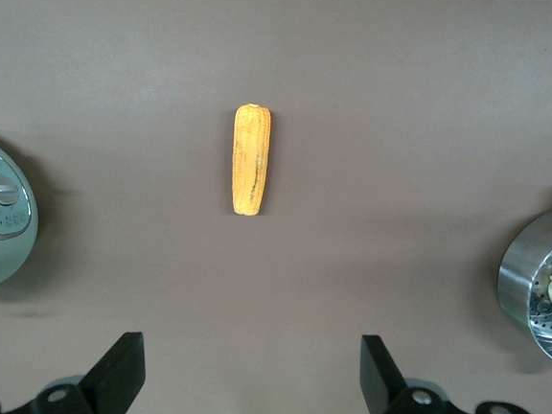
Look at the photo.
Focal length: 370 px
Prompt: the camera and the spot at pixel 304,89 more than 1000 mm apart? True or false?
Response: false

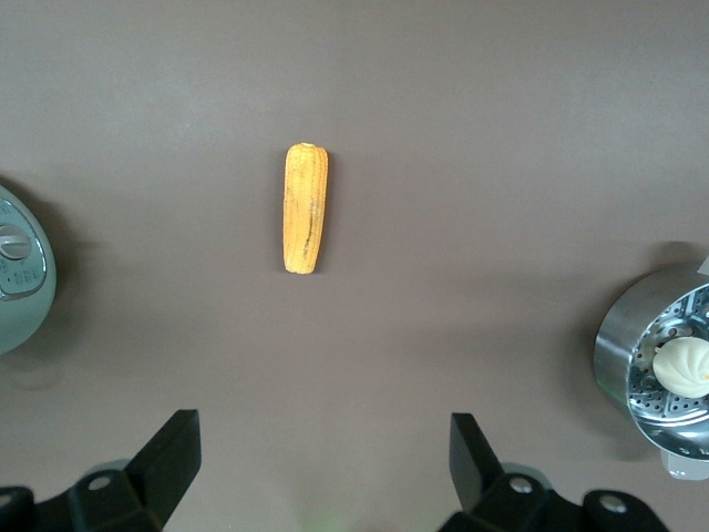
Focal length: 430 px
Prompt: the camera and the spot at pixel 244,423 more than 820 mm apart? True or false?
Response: false

